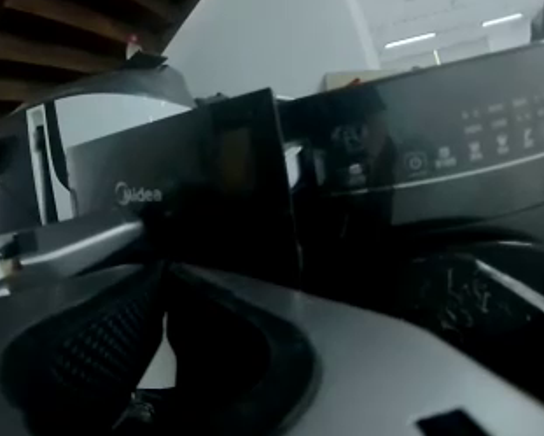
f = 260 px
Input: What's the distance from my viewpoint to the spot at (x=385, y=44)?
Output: 491.7 cm
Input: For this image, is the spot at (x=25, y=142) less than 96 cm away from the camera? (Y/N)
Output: Y
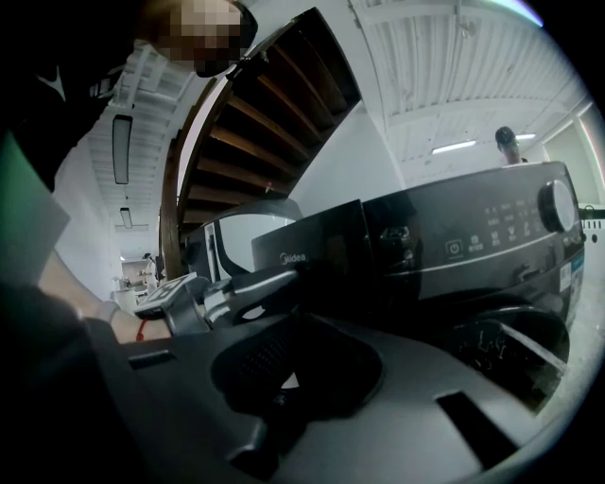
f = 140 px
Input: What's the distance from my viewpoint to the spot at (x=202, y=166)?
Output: 95.6 cm
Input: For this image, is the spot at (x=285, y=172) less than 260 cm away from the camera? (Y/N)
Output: Y
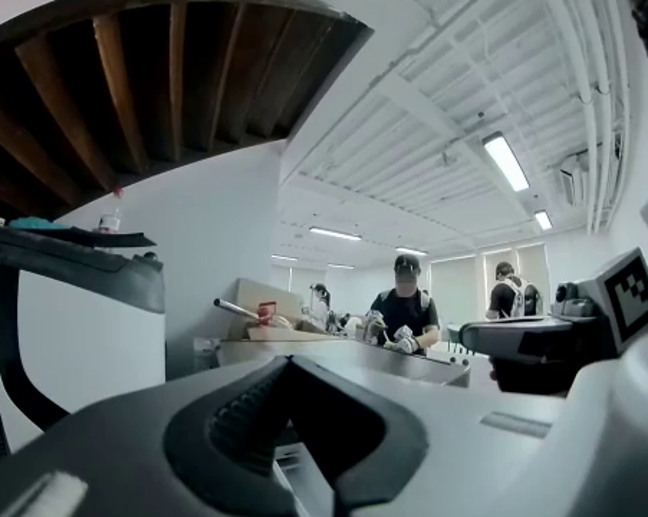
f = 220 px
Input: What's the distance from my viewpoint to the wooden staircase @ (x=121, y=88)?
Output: 55.6 cm
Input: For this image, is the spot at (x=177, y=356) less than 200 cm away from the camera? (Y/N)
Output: Y
